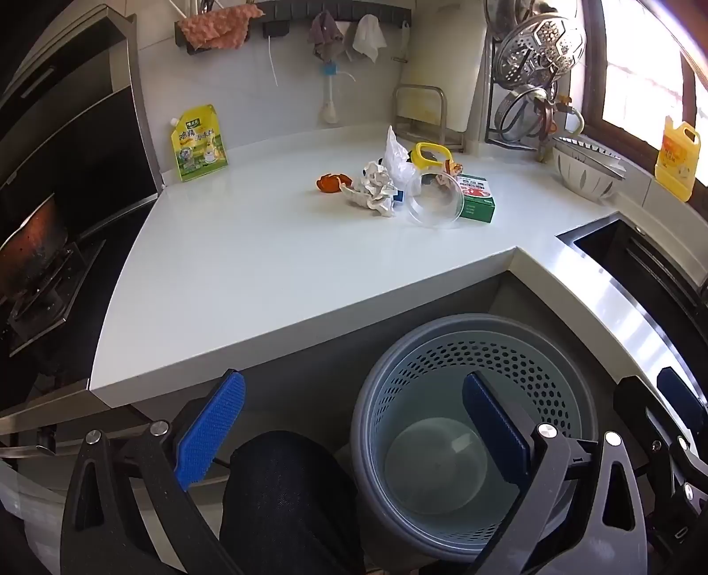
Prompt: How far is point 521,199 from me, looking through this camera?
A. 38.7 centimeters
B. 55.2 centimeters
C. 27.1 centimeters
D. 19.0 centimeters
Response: A

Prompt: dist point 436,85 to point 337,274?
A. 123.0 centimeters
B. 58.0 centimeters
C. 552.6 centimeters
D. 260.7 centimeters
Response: B

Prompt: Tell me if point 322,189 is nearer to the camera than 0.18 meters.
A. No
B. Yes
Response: A

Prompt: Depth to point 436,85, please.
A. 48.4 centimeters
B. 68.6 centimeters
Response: A

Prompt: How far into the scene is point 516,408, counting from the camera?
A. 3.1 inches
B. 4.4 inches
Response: A

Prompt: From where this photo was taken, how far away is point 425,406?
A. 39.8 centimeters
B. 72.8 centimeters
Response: A

